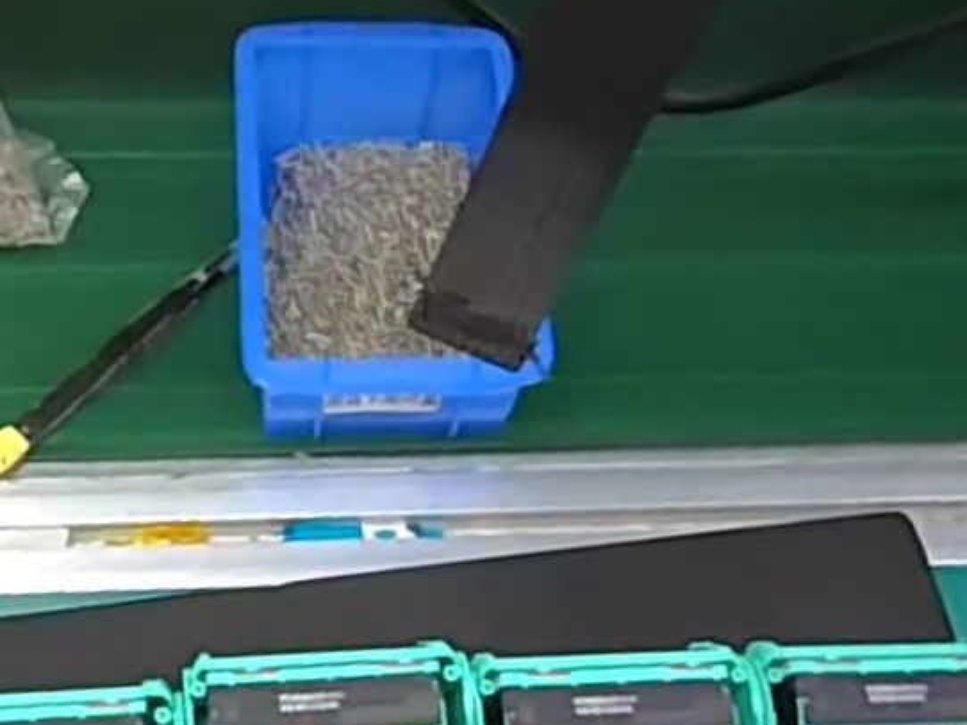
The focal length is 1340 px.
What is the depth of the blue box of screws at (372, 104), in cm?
47.2
